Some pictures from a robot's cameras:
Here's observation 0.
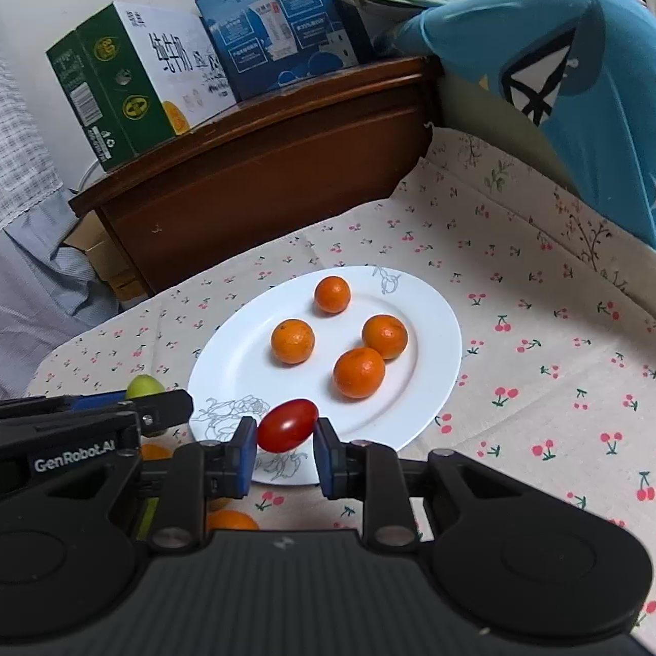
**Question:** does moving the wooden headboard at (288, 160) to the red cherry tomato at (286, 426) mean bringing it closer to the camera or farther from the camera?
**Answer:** closer

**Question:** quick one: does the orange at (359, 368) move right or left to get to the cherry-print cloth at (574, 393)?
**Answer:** right

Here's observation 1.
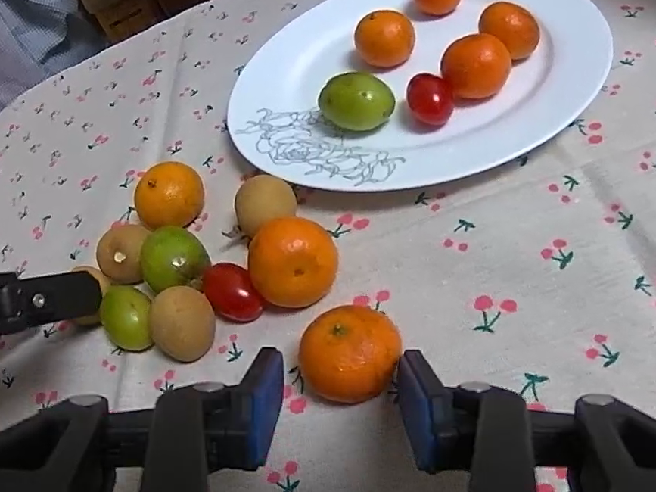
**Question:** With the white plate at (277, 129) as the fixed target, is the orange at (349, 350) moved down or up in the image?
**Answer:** up

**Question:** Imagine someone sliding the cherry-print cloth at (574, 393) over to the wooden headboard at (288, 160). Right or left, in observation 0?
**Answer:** left

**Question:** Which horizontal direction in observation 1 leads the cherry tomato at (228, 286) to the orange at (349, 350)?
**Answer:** right

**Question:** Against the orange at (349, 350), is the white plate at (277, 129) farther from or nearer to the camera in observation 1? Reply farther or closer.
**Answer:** farther

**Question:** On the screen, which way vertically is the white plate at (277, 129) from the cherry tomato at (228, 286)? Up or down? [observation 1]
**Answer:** up

